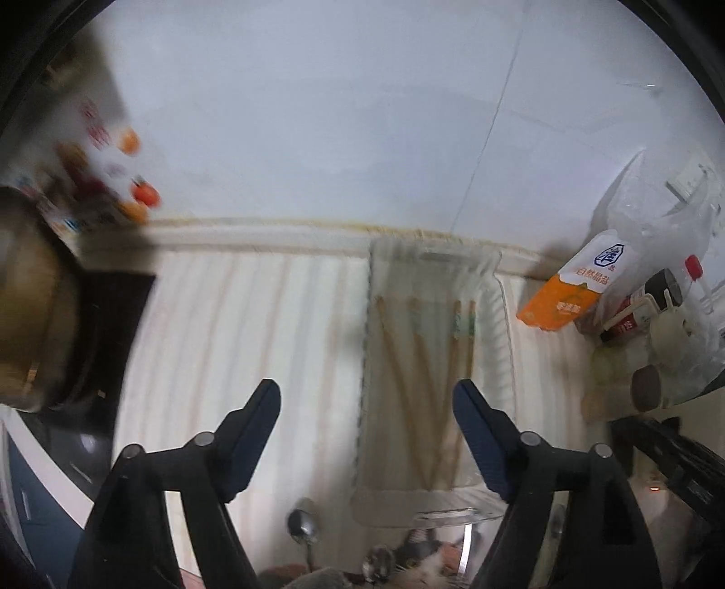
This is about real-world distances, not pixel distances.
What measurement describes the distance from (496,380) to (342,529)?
0.839 ft

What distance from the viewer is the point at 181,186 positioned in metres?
0.299

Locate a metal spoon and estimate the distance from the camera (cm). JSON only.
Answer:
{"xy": [302, 530], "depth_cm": 23.0}

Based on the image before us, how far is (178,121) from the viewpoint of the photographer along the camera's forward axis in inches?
8.06

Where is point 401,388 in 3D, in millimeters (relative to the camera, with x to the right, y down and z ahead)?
(43, 92, 306)

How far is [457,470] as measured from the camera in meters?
0.265

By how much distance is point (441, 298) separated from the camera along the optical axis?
14.08 inches

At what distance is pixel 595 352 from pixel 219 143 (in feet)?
1.954

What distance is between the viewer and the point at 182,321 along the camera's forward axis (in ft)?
1.100

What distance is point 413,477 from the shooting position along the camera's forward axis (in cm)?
26.3

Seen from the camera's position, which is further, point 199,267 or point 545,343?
point 199,267

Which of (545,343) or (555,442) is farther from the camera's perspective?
(545,343)

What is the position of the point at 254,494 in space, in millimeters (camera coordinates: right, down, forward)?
(-125, 213, 246)

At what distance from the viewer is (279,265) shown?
0.377 metres

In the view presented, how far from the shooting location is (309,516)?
0.239m

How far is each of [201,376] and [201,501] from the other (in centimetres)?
30.8

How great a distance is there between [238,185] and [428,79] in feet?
0.835

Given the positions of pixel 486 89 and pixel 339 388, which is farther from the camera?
pixel 339 388

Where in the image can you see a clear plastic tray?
(503,317)
